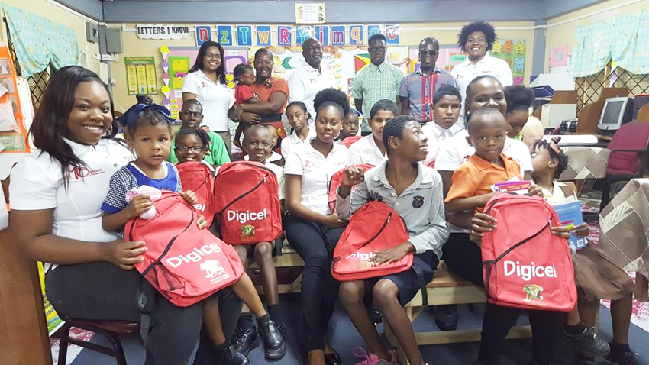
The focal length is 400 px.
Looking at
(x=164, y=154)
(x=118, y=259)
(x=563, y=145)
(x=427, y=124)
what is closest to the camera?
(x=118, y=259)

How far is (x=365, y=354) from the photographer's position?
1893 millimetres

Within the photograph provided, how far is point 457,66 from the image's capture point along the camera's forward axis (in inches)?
144

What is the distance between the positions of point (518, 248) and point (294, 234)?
3.48ft

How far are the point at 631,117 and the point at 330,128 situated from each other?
13.9ft

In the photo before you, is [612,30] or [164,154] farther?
[612,30]

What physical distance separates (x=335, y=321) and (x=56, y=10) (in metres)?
4.60

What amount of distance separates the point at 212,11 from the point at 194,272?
5.13 meters

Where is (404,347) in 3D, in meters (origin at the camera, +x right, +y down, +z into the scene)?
(0.32, 0.66, 1.59)

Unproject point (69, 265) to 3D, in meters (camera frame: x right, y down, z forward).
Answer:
(-0.85, 0.28, 1.33)

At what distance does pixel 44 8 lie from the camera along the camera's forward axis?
13.7 feet

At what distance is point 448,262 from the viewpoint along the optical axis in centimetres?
195

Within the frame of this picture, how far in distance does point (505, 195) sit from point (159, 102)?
540 cm

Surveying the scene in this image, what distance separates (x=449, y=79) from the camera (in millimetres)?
3443

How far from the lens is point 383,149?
94.1 inches

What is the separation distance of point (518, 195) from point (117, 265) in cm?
155

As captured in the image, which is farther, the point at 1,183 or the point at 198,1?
the point at 198,1

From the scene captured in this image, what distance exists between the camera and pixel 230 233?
2.04 m

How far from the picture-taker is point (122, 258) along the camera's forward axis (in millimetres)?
1282

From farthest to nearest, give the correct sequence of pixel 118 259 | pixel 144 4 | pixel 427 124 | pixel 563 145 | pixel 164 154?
pixel 144 4 → pixel 563 145 → pixel 427 124 → pixel 164 154 → pixel 118 259

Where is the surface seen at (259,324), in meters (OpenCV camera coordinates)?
(-0.31, 0.67, 1.87)

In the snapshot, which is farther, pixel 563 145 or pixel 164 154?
pixel 563 145

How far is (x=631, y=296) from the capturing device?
1.79 metres
